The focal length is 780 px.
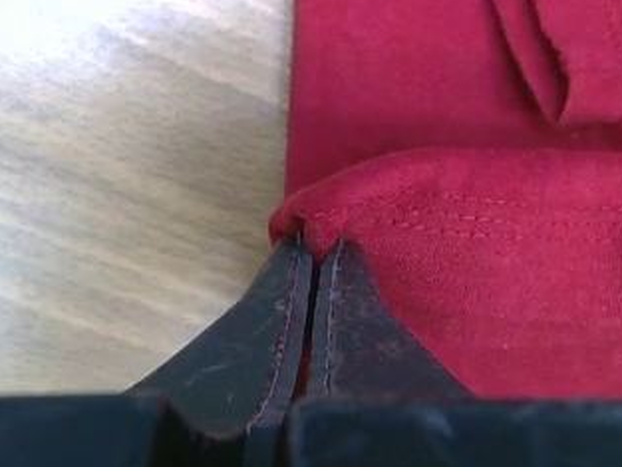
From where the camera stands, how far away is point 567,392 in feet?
0.718

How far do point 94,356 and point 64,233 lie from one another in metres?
0.031

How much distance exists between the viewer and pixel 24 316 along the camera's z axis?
0.614ft

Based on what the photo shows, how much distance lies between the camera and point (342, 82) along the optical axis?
18.7 cm

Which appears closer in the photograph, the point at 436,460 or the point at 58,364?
the point at 436,460

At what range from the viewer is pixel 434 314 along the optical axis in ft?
0.574

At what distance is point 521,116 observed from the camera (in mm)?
198

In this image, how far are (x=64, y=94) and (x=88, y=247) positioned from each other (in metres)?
0.036

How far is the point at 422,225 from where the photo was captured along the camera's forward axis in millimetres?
165

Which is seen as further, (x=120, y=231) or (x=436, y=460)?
(x=120, y=231)

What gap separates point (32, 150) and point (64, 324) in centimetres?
4.2

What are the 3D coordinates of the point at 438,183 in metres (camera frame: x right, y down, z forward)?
(0.027, -0.011, 0.164)

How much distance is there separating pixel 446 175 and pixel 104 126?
0.262ft

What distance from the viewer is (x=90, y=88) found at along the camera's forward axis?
18.0 cm

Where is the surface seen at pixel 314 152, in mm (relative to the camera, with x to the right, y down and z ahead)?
(1, -20, 189)

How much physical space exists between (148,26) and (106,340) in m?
0.075

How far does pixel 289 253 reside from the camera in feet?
0.439

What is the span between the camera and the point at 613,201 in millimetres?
178

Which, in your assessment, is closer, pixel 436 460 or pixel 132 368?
pixel 436 460

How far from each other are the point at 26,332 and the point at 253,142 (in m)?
0.069

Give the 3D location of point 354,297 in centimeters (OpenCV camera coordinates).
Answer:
(0.6, 0.9, 11.1)
